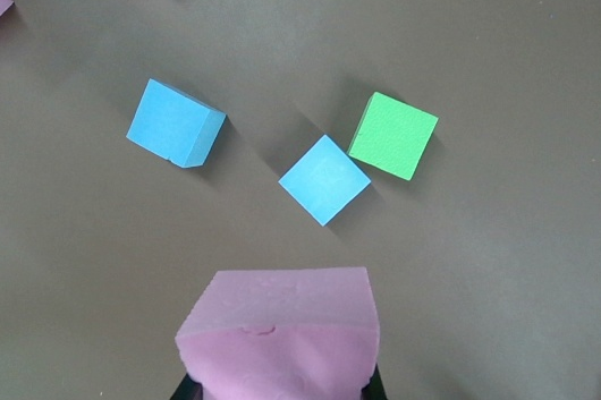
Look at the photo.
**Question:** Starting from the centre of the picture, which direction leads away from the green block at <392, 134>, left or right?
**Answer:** left

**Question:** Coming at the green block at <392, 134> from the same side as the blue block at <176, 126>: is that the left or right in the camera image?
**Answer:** left

